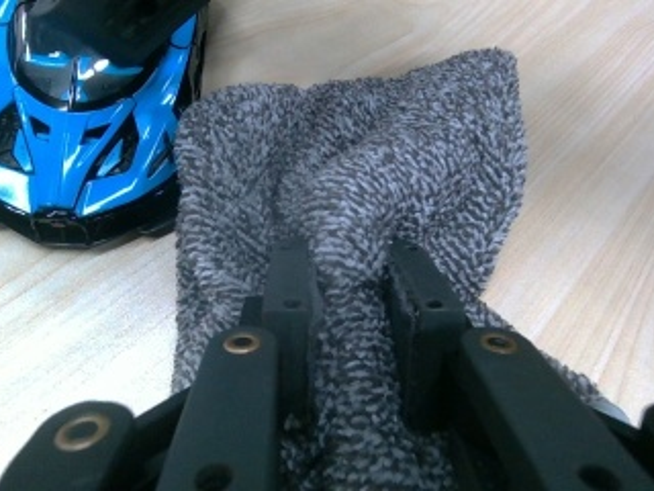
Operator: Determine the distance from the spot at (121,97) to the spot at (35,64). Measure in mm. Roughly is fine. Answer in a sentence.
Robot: It comes to 25 millimetres.
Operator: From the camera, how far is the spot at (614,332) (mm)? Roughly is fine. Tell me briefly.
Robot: Depth: 163 millimetres.
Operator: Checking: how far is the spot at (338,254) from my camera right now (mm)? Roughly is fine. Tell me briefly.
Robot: Around 90 millimetres.
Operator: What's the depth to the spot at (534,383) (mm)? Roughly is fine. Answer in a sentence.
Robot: The spot at (534,383) sits about 62 millimetres away.
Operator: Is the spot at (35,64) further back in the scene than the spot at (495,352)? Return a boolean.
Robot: True
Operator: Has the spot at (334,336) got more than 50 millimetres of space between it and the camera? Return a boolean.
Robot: True
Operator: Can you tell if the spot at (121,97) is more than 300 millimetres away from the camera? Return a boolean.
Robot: False
